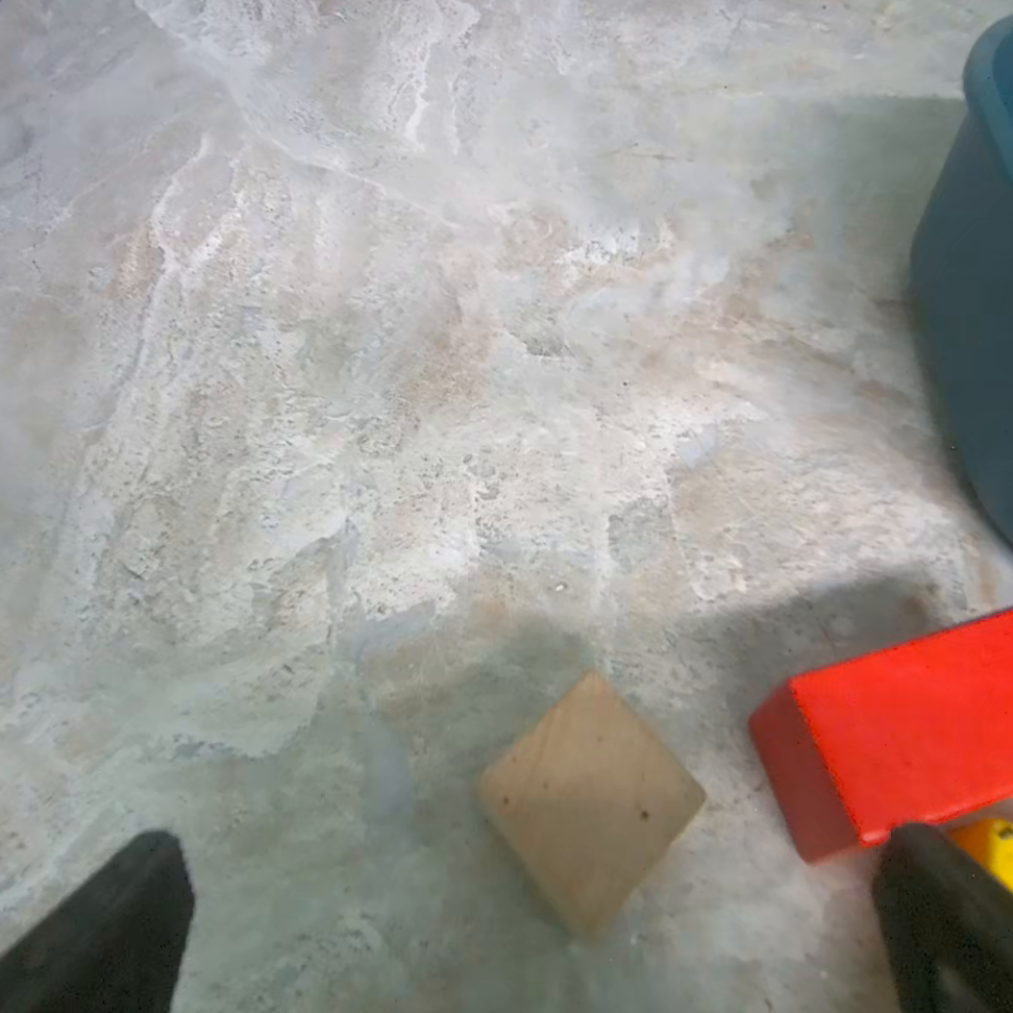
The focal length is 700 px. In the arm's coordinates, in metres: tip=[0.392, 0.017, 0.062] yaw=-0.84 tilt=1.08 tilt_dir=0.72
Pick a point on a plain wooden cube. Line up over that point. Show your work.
Plain wooden cube: pixel (591, 797)
Where the gripper would land: (535, 862)
Offset right in the image: about 0.009 m
Offset up in the image: about 0.009 m
Image right, in the arm's axes = (cos(yaw), sin(yaw)) = (cos(-0.84), sin(-0.84)) = (0.667, -0.745)
Image up, in the arm's axes = (-sin(yaw), cos(yaw)) = (0.745, 0.667)
Move = offset right * image right + offset up * image up = 0.009 * (0.667, -0.745) + 0.009 * (0.745, 0.667) = (0.013, -0.001) m
Target = tip + move = (0.392, 0.017) + (0.013, -0.001) = (0.405, 0.016) m
Distance to move = sqrt(0.013^2 + (-0.001)^2) = 0.013 m
Lined up already (within 0.02 m)? 0.013 < 0.02, so yes
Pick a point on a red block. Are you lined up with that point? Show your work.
Red block: pixel (924, 729)
Where the gripper would land: (535, 862)
Offset right in the image: about 0.069 m
Offset up in the image: about 0.020 m
Image right, in the arm's axes = (cos(yaw), sin(yaw)) = (cos(-0.84), sin(-0.84)) = (0.667, -0.745)
Image up, in the arm's axes = (-sin(yaw), cos(yaw)) = (0.745, 0.667)
Move = offset right * image right + offset up * image up = 0.069 * (0.667, -0.745) + 0.020 * (0.745, 0.667) = (0.061, -0.038) m
Target = tip + move = (0.392, 0.017) + (0.061, -0.038) = (0.453, -0.021) m
Distance to move = sqrt(0.061^2 + (-0.038)^2) = 0.072 m
Lined up (within 0.02 m)? 0.072 >= 0.02, so no
